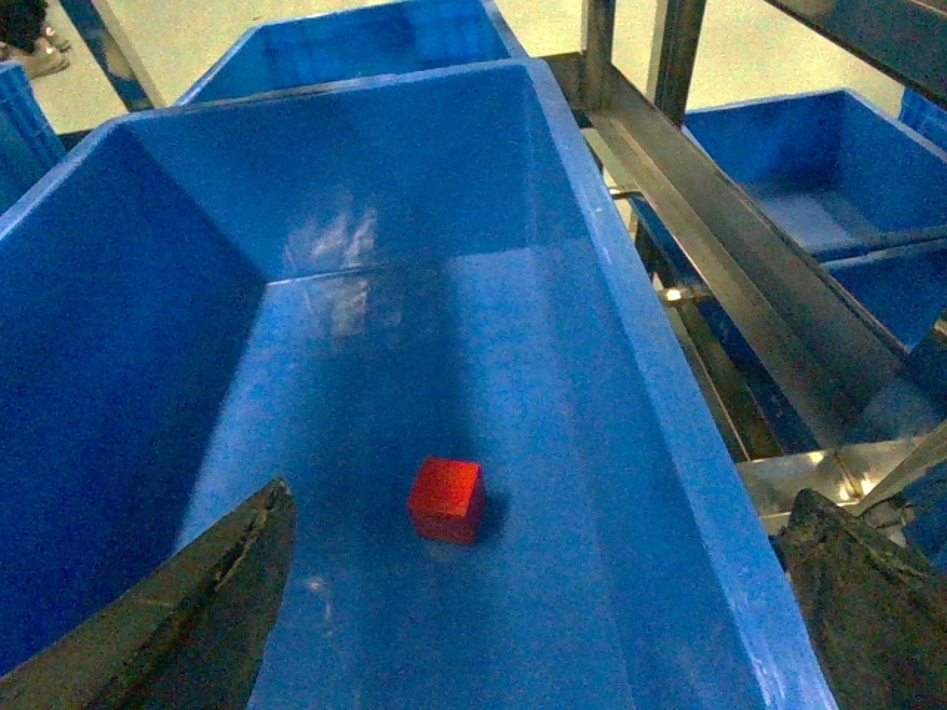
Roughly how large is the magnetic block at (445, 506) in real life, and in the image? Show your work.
Actual size ≈ 4.9 cm
Edge pixels: (441, 540), (452, 459)
Size in pixels = √((452 - 441)² + (540 - 459)²) = 82 px
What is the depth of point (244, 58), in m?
0.746
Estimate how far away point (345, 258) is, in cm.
57.0
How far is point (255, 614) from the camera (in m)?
0.085
